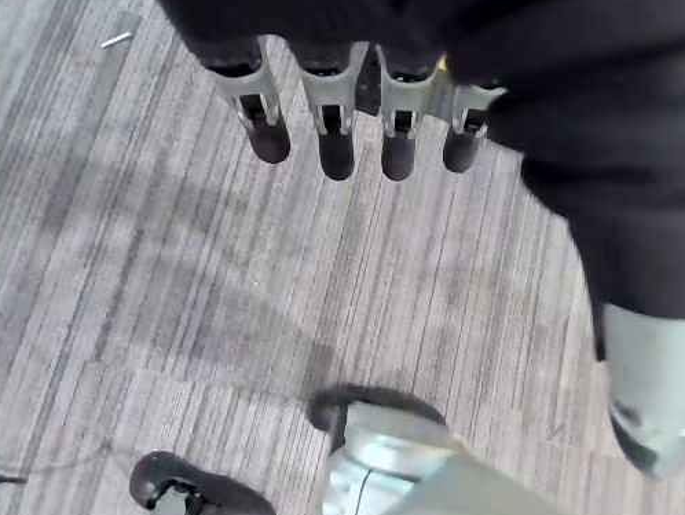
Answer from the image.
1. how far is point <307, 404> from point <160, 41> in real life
536 millimeters.
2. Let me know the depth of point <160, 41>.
641 millimeters.
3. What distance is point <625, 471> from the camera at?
635 millimeters.
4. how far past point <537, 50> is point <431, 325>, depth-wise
575 millimeters.
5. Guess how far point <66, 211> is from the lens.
595 millimeters.
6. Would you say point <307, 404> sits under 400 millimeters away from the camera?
No.
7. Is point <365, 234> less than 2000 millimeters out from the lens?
Yes.
